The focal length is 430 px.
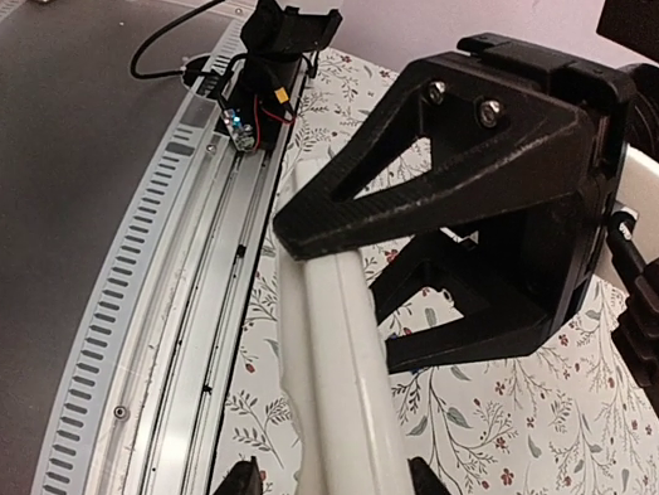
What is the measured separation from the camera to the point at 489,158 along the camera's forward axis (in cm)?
9.2

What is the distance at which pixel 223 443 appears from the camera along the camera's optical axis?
0.296 m

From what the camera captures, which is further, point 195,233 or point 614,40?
point 195,233

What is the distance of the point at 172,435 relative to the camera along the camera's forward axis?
11.26 inches

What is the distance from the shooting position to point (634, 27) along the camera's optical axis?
123 mm

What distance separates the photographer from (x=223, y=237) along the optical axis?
1.271ft

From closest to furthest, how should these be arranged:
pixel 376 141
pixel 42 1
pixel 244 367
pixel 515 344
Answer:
pixel 376 141 → pixel 515 344 → pixel 244 367 → pixel 42 1

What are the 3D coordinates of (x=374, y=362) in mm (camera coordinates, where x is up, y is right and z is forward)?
(-21, 8, 77)

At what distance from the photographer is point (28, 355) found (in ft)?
0.889

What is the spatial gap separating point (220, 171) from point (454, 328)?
0.340 m

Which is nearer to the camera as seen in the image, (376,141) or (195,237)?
(376,141)

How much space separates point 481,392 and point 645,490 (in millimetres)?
321

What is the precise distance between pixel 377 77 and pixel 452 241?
510 mm

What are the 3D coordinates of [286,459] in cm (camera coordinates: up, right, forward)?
(-16.4, -3.3, 30.6)

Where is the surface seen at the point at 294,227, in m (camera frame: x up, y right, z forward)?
(0.005, -0.008, 0.100)

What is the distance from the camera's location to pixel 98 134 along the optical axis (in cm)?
39.5

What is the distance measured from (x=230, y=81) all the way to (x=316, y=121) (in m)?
0.115

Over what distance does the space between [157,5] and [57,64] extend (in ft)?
0.645

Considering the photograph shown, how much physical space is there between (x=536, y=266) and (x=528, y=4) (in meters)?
0.616

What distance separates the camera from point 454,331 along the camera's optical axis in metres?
0.137

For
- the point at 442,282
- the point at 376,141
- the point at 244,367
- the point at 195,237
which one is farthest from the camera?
the point at 195,237

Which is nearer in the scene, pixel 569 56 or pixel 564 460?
pixel 569 56

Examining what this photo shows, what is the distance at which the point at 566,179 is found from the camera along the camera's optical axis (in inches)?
3.80
